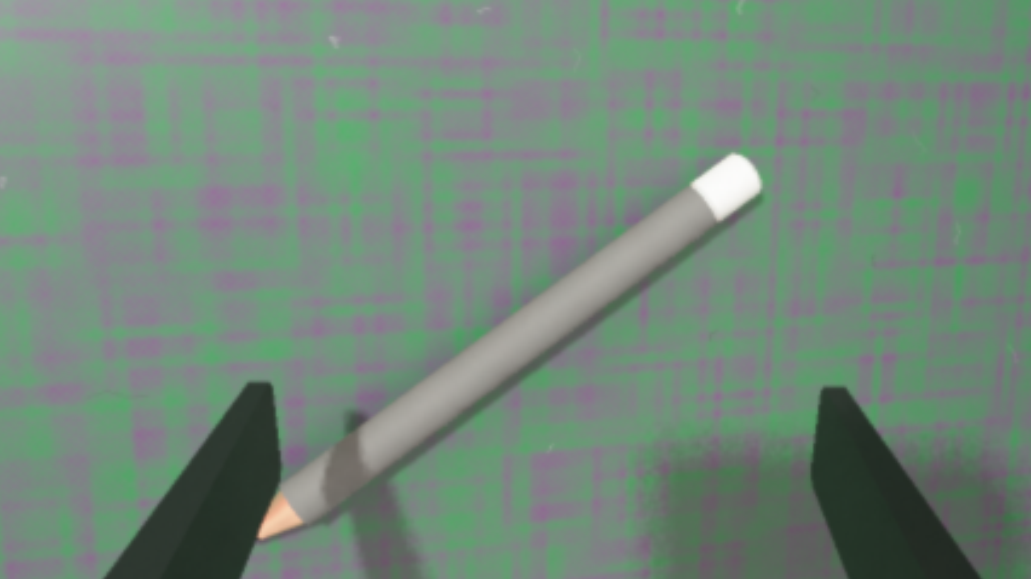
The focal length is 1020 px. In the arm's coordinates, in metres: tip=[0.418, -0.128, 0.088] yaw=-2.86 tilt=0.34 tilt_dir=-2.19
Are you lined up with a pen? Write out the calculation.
Pen: at (509, 345)
Spot straight below the gripper: (500, 370)
Error right in the picture: about 0.002 m
Error up in the picture: about 0.005 m
Picture right, in the arm's axes = (cos(yaw), sin(yaw)) = (cos(-2.86), sin(-2.86)) = (-0.961, -0.278)
Picture up, in the arm's axes = (-sin(yaw), cos(yaw)) = (0.278, -0.961)
Move = error right * picture right + error up * picture up = 0.002 * (-0.961, -0.278) + 0.005 * (0.278, -0.961) = (-0.001, -0.005) m
Target = tip + move = (0.418, -0.128) + (-0.001, -0.005) = (0.417, -0.133) m
Distance to move = sqrt((-0.001)^2 + (-0.005)^2) = 0.005 m
Lined up (within 0.02 m)? 0.005 < 0.02, so yes
